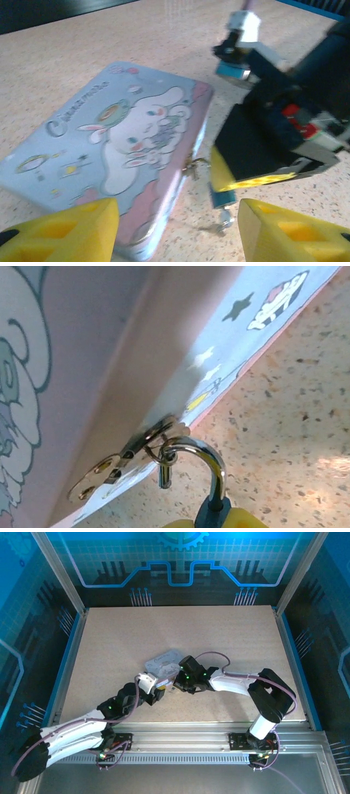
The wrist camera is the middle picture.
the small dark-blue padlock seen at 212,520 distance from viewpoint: 8.6 cm
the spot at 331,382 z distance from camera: 9.3 cm
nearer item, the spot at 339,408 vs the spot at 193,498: The spot at 339,408
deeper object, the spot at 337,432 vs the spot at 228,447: The spot at 228,447
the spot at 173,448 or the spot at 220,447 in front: The spot at 173,448
